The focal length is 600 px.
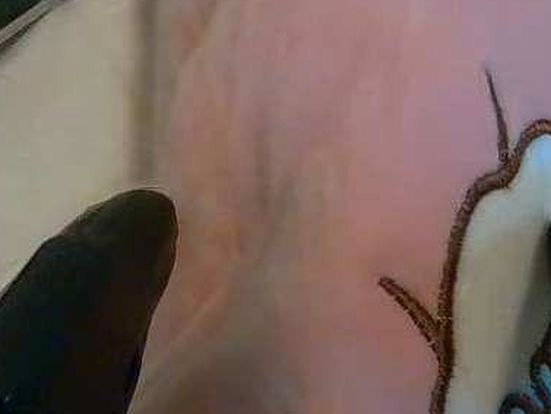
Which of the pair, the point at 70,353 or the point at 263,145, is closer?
the point at 70,353

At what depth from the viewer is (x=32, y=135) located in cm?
19.5

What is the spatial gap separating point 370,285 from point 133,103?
0.146 metres

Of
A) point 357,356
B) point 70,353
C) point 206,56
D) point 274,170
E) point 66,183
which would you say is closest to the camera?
point 70,353

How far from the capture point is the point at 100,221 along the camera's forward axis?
0.087 metres

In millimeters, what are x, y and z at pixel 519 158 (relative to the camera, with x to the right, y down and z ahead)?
(42, -8, 100)

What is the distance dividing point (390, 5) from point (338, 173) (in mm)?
36

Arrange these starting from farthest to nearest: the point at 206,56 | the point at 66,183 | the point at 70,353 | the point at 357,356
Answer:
1. the point at 66,183
2. the point at 206,56
3. the point at 357,356
4. the point at 70,353

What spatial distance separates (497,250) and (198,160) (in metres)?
0.066

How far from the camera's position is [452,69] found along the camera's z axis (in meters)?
0.104

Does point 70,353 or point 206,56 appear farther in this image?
point 206,56

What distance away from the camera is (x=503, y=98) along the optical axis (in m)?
0.104

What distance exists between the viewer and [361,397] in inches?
3.57

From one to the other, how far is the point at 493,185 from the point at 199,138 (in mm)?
64

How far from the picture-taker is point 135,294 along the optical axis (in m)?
0.083

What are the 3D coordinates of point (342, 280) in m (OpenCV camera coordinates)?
(0.011, 0.012, 0.095)

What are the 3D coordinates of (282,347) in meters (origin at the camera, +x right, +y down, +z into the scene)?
(0.001, 0.022, 0.096)

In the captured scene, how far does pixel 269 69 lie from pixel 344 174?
0.104 feet

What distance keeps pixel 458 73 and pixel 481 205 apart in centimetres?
2.5

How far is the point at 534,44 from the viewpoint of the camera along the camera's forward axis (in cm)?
10.8

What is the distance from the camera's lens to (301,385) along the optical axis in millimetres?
93

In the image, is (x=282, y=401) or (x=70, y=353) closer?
(x=70, y=353)

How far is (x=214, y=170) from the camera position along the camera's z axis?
0.126 meters
